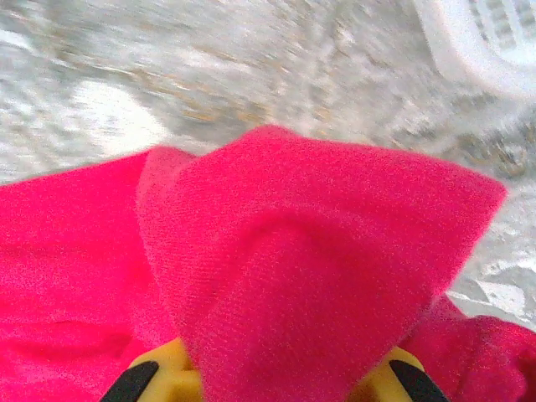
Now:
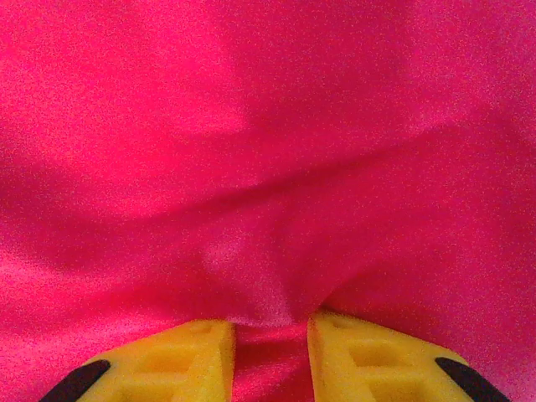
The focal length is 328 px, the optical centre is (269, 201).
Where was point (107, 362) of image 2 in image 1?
on the gripper
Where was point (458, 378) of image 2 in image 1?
on the gripper
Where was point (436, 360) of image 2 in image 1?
on the gripper
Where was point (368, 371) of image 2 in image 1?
on the gripper
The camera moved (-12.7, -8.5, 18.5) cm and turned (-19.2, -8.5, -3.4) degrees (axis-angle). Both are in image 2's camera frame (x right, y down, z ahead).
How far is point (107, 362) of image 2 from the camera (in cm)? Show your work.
Match in image 1: it moves with the camera, so can't triangulate
Depth by eye ≈ 6.4 cm
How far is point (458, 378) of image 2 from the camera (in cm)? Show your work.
Match in image 1: it moves with the camera, so can't triangulate
Depth by eye ≈ 5.7 cm
